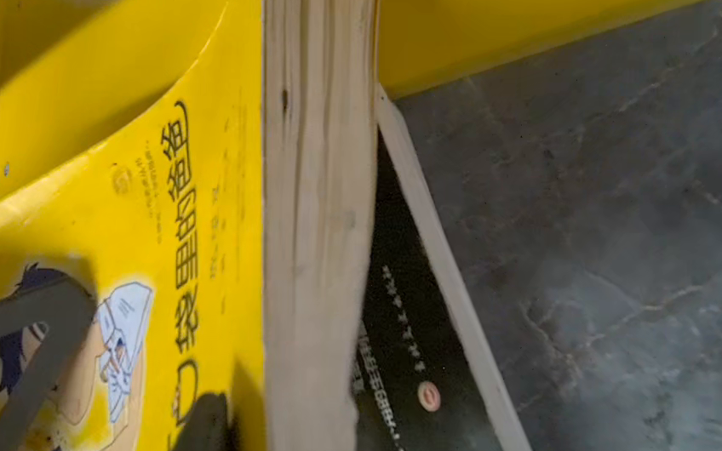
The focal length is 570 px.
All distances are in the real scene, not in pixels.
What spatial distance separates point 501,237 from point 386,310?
0.04 metres

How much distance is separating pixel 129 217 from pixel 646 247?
0.14 metres

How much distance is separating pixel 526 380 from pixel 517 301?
0.02 meters

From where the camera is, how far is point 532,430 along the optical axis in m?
0.17

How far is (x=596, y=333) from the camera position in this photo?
0.539ft

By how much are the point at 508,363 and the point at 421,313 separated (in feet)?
0.12

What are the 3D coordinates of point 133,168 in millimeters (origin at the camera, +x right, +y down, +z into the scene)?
(-68, -16, 164)

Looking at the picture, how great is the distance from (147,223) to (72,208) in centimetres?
3.6

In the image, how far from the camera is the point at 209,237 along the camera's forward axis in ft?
0.42

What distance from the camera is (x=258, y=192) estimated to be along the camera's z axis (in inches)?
3.67

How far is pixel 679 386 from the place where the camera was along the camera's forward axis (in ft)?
0.51

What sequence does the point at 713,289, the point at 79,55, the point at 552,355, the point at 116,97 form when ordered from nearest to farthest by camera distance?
the point at 713,289
the point at 552,355
the point at 116,97
the point at 79,55

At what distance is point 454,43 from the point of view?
0.580 feet

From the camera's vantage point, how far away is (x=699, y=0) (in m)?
0.15

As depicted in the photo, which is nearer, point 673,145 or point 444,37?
point 673,145

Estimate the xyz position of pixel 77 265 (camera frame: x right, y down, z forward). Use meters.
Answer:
(-0.090, 0.012, 0.178)

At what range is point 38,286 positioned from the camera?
0.559ft

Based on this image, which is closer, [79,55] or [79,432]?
[79,432]

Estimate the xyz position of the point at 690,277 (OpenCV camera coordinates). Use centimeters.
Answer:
(7.5, 0.9, 15.2)

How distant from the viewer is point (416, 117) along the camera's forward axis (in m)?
0.19

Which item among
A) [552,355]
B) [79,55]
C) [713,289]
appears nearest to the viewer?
[713,289]

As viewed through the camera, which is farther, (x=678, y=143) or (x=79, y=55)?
(x=79, y=55)

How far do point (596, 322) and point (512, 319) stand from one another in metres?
0.02
